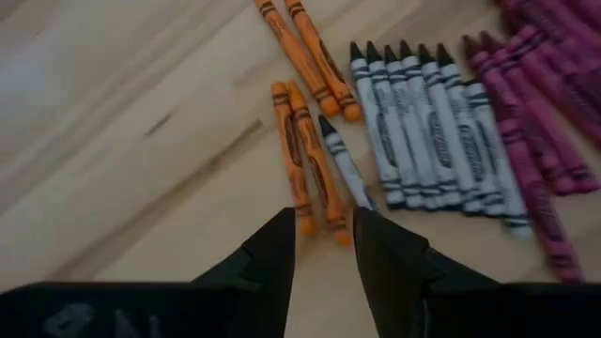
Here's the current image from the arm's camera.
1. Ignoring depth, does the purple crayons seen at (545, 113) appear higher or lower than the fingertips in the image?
The purple crayons seen at (545, 113) is higher in the image.
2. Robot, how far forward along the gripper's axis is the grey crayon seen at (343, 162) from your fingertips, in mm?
55 millimetres or so.
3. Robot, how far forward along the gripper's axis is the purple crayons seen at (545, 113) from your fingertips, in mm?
53 millimetres or so.
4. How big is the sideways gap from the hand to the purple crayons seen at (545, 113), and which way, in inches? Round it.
It comes to 4 inches to the right.
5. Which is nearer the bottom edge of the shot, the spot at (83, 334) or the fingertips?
The spot at (83, 334) is nearer the bottom of the shot than the fingertips.
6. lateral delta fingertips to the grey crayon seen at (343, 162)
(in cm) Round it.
It's 1 centimetre to the right.
